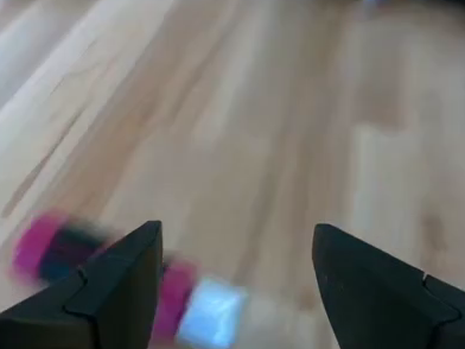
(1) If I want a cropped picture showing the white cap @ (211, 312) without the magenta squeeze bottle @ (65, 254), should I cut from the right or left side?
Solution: Left.
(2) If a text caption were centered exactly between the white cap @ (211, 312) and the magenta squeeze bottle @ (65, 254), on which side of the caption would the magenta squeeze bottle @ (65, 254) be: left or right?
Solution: Left.
